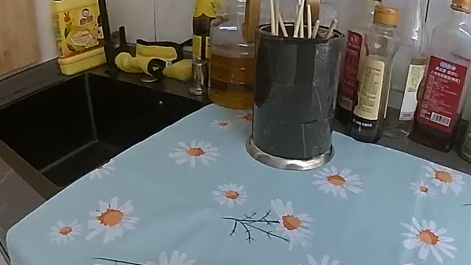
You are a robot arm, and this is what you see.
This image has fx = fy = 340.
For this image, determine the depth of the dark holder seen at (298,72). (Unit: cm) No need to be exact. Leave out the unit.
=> 36
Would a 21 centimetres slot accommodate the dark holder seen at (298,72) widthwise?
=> Yes
